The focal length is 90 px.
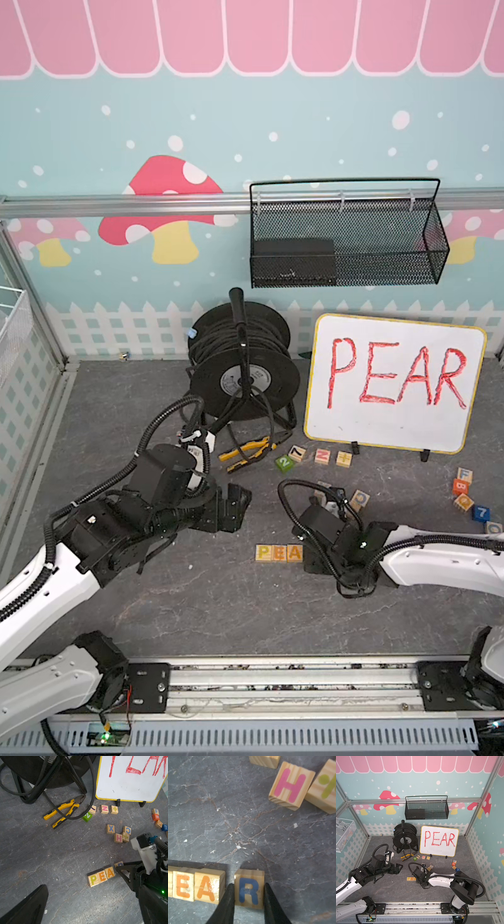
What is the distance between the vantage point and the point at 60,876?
27.8 cm

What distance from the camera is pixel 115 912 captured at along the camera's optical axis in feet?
0.935

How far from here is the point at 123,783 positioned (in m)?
0.351

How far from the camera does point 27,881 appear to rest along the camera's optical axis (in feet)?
0.845

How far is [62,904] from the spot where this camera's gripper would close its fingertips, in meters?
0.209

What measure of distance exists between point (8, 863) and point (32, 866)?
0.057 metres

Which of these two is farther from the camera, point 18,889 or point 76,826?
point 76,826

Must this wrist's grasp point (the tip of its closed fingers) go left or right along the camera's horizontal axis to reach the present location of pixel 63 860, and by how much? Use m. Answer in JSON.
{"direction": "left", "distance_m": 0.070}

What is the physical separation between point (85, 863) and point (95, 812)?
17.7cm

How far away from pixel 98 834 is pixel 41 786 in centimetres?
21.7

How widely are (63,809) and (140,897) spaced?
317mm

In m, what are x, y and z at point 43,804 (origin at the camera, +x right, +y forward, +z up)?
(-0.135, 0.326, 0.112)

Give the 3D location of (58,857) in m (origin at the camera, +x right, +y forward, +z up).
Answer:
(-0.075, 0.291, -0.049)

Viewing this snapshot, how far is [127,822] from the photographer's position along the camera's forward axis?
39.6 cm

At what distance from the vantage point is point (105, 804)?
39.4 centimetres

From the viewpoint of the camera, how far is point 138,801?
1.487ft

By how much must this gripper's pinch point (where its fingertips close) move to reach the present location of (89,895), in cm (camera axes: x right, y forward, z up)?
(0.9, 18.6, -10.5)

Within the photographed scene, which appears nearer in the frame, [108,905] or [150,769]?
[108,905]

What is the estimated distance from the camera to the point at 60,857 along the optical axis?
292 millimetres

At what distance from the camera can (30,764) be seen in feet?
0.750

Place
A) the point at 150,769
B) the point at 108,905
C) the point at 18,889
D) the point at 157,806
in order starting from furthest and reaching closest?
the point at 157,806, the point at 150,769, the point at 108,905, the point at 18,889

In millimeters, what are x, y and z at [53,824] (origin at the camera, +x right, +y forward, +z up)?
(-92, 300, 44)

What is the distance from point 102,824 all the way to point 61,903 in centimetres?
27.5

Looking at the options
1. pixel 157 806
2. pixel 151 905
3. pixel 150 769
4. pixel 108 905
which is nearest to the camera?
pixel 151 905

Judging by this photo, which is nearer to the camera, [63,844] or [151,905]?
[151,905]

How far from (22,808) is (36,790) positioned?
89 millimetres

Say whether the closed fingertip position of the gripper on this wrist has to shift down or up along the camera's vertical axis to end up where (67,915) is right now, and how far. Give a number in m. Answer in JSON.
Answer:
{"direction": "down", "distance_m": 0.138}
